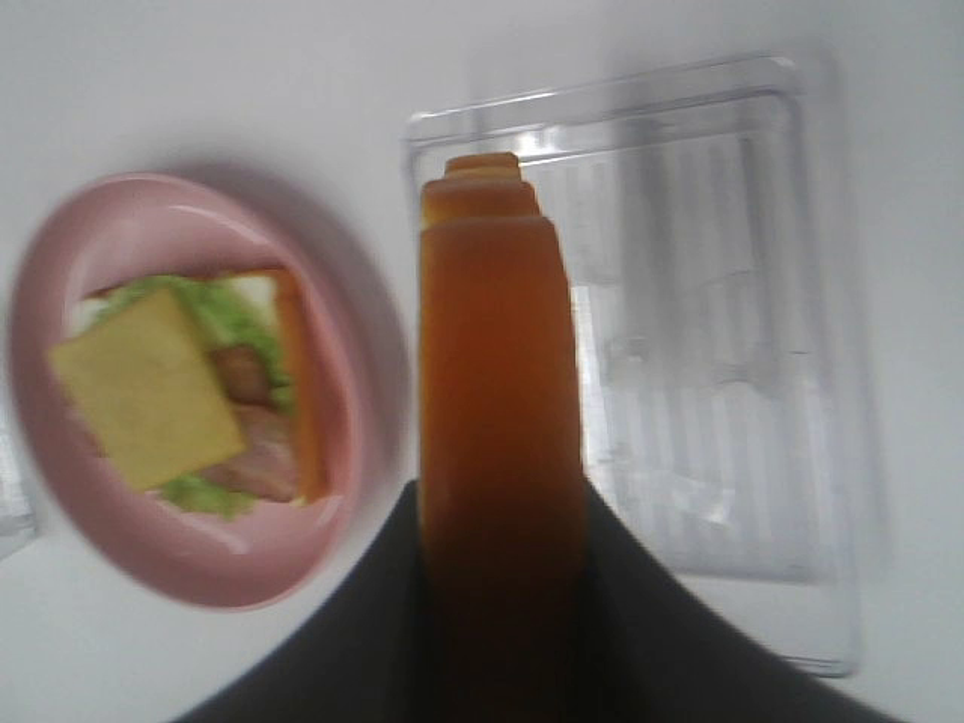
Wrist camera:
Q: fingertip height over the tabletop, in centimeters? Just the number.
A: 19.2
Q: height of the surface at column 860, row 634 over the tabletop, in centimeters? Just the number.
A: 0.0
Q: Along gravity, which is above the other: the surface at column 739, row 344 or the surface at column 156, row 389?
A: surface at column 156, row 389
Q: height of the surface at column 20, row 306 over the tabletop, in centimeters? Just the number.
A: 2.8
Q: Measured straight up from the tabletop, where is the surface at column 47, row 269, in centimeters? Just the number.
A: 2.3
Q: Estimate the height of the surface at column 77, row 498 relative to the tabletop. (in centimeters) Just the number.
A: 2.4
